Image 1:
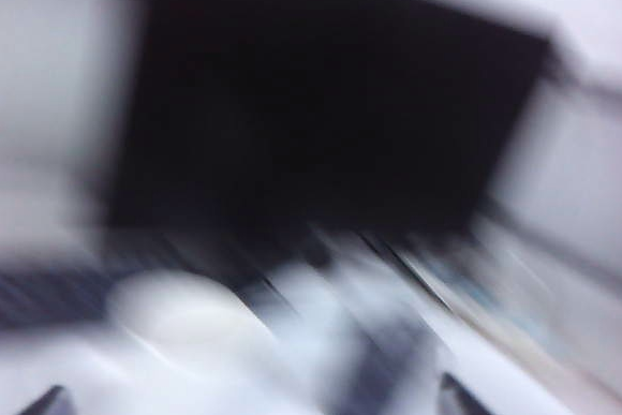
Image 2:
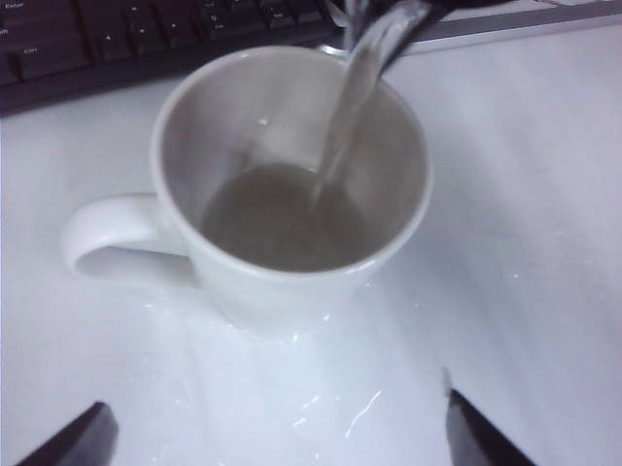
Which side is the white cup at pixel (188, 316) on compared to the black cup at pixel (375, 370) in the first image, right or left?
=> Left.
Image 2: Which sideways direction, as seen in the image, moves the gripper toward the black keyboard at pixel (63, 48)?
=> Left.
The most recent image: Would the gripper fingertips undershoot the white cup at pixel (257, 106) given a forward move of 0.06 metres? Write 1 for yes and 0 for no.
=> 1
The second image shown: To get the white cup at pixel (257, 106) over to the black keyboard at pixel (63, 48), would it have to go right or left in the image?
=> Left.
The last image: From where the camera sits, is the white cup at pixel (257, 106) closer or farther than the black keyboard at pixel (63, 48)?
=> Closer.
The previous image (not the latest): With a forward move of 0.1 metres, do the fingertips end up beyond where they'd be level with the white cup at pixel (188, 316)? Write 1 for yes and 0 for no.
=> 0
